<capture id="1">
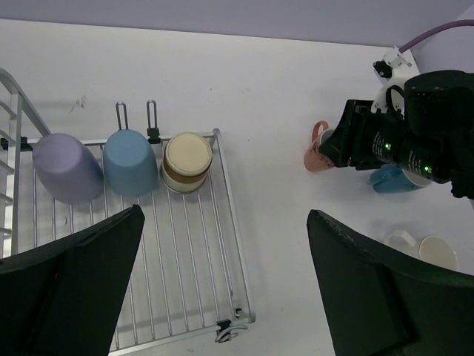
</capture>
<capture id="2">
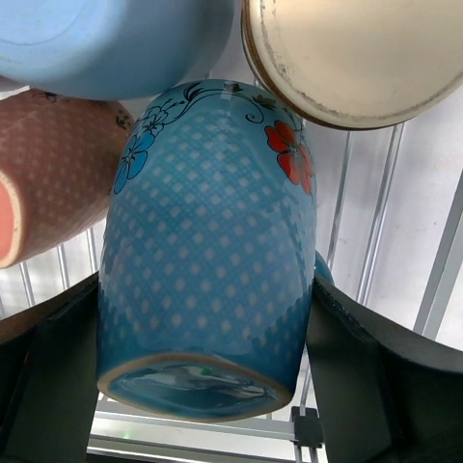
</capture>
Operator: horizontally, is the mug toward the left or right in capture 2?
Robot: left
